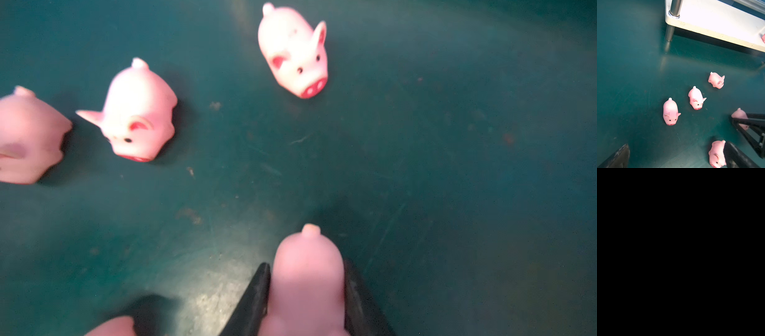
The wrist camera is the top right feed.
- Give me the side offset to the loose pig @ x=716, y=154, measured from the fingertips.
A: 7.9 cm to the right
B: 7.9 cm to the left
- A
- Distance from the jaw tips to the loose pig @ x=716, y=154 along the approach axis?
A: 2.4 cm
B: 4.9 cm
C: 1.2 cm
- B
